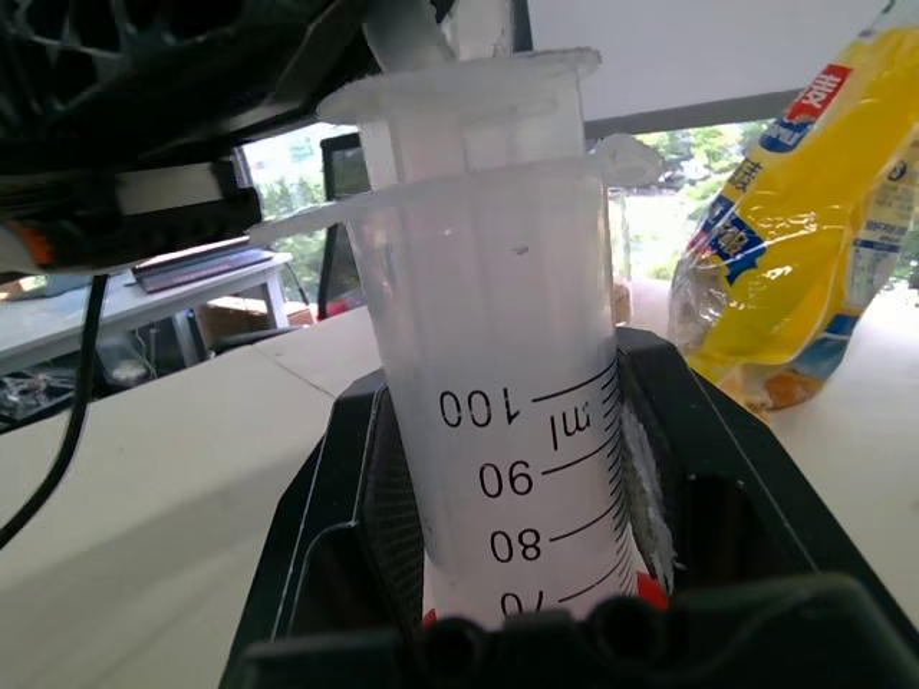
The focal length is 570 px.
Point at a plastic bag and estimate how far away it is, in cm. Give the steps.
Position in the image: (793, 250)
Opposite edges: (748, 155), (900, 242)
Size in pixels = sqrt((900 - 748)^2 + (242 - 155)^2) = 175 px
Real size: about 8.1 cm
Distance = focal length * real size / size in pixels = 570 * 8.1 / 175 = 26.4 cm
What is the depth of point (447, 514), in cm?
7.9
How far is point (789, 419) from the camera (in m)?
0.349
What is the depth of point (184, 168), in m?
0.101
